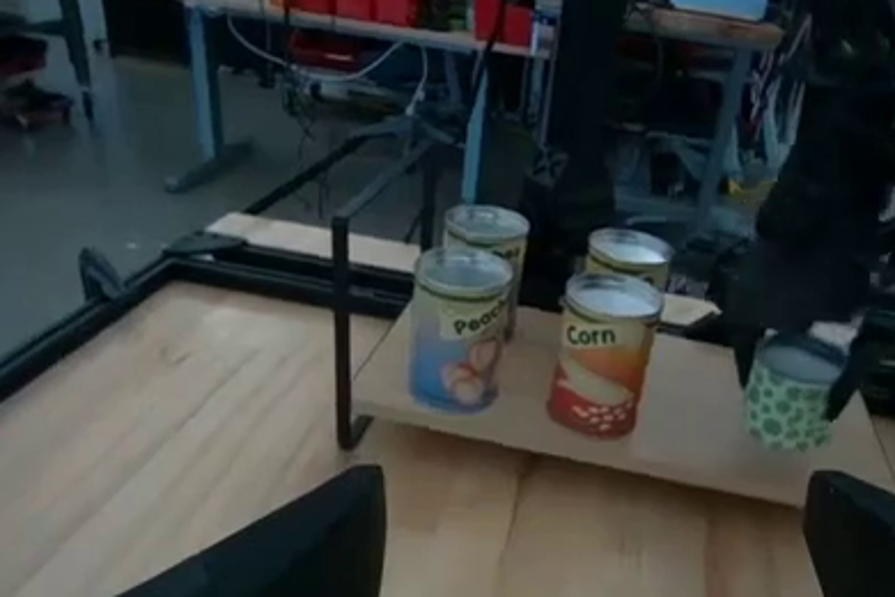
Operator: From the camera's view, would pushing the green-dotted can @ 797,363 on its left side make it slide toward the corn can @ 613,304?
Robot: no
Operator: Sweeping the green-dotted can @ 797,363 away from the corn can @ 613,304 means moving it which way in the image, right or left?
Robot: right
